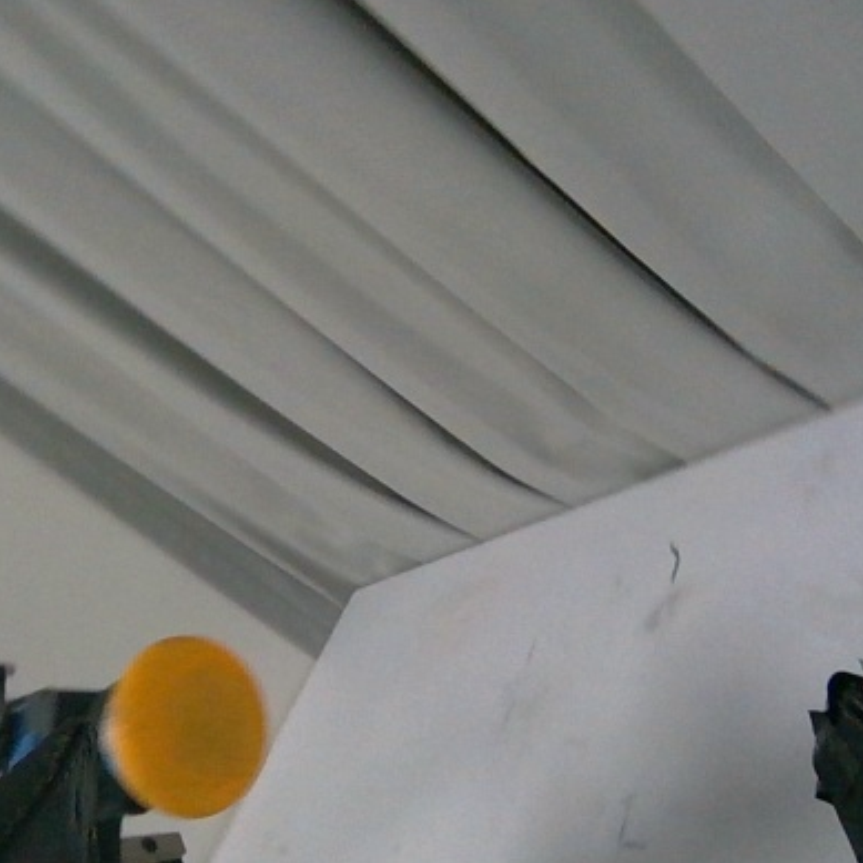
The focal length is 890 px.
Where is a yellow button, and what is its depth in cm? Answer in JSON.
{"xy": [185, 717], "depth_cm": 18.1}
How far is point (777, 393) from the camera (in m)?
0.521
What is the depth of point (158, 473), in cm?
93.7
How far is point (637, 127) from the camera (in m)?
0.405
